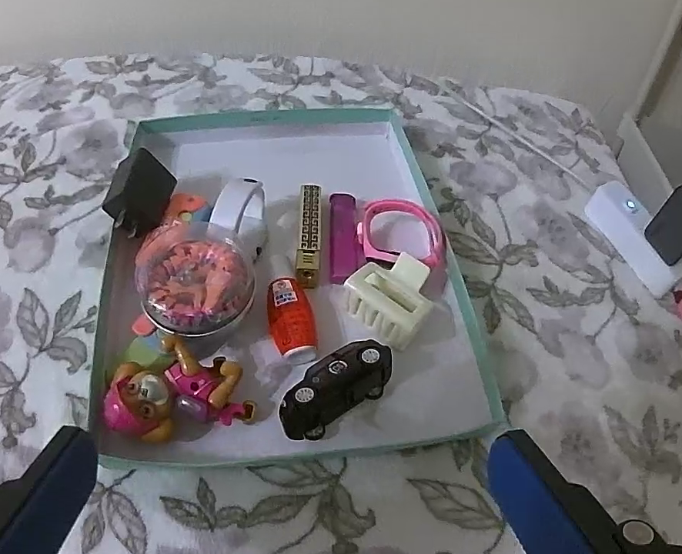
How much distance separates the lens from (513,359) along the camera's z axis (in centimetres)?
30.5

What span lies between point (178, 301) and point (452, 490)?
0.190m

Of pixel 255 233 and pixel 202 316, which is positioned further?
pixel 255 233

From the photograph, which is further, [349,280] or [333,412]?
[349,280]

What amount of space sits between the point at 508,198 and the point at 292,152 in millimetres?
194

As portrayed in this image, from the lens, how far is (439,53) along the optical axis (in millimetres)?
511

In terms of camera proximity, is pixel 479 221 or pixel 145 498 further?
pixel 479 221

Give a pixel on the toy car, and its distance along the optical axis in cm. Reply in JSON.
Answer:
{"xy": [336, 389], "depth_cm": 24.7}

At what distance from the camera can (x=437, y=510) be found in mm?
241

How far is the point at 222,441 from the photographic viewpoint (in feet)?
0.818

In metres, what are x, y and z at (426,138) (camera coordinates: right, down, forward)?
(0.084, -0.132, 0.437)

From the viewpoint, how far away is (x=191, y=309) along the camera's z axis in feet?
0.812

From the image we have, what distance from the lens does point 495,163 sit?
1.406 feet

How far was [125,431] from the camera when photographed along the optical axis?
8.83 inches

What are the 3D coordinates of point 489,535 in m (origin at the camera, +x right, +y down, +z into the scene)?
(0.089, 0.146, 0.234)

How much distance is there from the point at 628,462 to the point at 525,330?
12.4 cm

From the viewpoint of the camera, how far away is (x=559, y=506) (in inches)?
2.99

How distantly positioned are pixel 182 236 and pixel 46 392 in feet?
0.438
